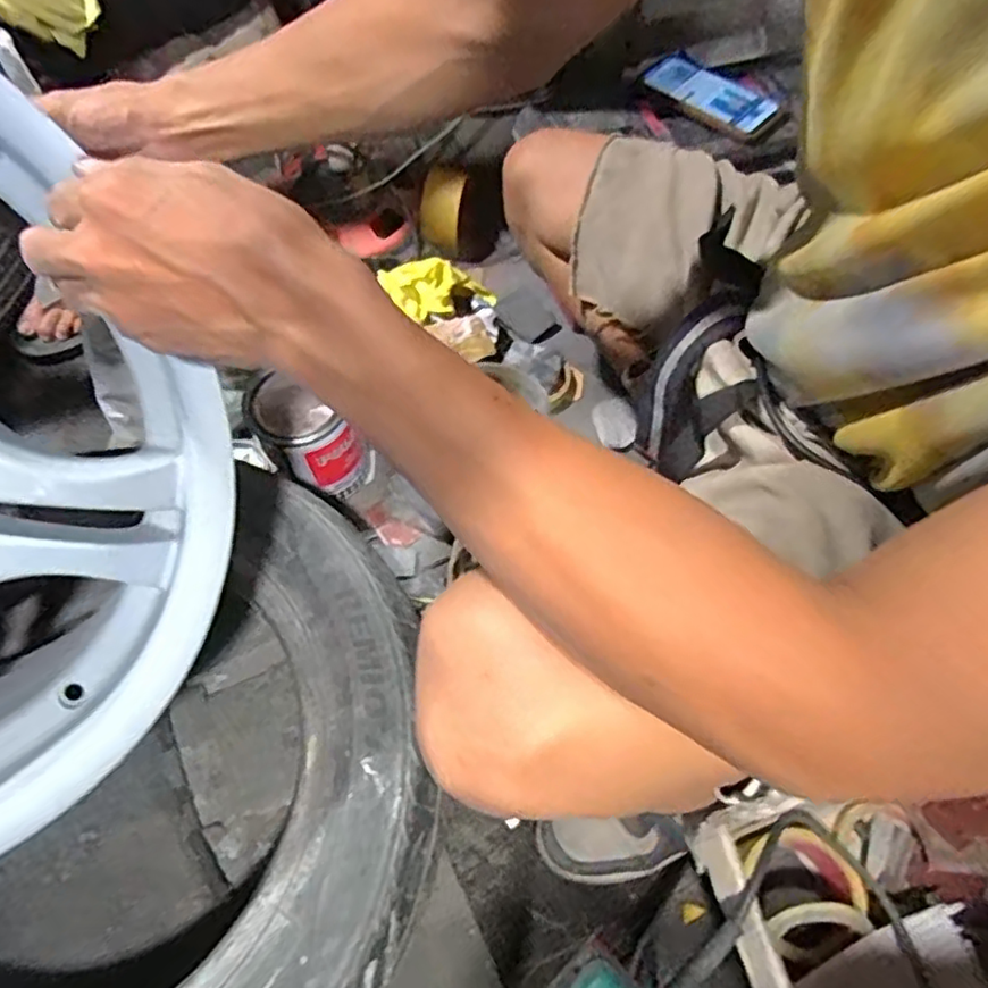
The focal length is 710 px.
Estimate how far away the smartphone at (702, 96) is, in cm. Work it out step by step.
Edges: (649, 67), (772, 127)
Physical span across the view ≈ 15.9 cm
Span in the image = sqrt((772 - 649)^2 + (127 - 67)^2) = 137 px
Distance = focal length * physical span / span in the image = 710 * 15.9 / 137 = 82.4 cm
